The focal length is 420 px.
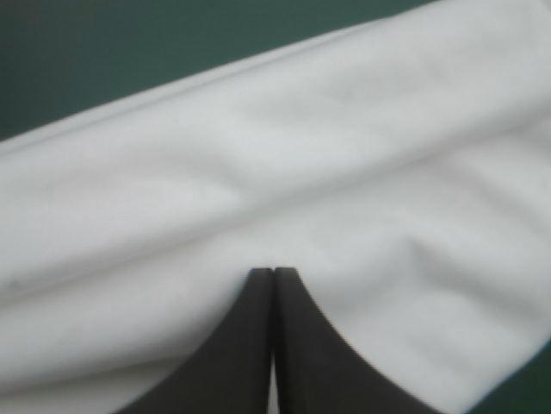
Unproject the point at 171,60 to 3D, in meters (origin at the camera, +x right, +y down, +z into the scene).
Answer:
(-0.036, -0.045, 0.155)

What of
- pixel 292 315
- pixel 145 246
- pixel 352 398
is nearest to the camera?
pixel 352 398

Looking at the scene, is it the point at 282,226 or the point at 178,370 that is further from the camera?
the point at 282,226

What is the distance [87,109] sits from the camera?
0.474ft

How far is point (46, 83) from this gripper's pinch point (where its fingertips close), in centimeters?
10.3

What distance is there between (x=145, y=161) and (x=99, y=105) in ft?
0.099

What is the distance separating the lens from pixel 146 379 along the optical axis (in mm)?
135

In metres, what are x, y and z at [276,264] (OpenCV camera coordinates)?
(0.002, 0.025, 0.138)

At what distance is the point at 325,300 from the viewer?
13.9cm

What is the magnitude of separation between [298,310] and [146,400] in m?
0.038

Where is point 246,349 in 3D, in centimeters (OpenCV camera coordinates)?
(-0.5, 3.0, 7.7)

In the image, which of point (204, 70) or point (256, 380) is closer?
point (256, 380)

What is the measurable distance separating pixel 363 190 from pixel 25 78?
0.393 feet

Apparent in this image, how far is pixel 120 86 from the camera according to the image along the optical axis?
5.84 inches

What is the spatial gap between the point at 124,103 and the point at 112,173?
0.030m

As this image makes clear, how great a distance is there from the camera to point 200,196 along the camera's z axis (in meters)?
0.133

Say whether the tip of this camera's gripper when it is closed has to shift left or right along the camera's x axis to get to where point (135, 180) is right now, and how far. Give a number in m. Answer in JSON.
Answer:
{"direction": "left", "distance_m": 0.044}

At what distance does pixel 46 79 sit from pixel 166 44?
0.042 meters

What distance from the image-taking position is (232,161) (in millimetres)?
135

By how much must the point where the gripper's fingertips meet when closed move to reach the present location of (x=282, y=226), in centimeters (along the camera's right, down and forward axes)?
(0.2, -1.8, 2.2)

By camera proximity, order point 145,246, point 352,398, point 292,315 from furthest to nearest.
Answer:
point 145,246, point 292,315, point 352,398

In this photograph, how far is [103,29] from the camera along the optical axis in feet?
0.493

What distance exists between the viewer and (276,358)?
0.102 m

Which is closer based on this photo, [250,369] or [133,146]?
[250,369]

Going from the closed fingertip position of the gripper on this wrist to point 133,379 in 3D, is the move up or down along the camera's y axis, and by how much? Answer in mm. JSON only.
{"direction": "down", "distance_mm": 29}

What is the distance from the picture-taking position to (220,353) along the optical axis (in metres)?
0.076
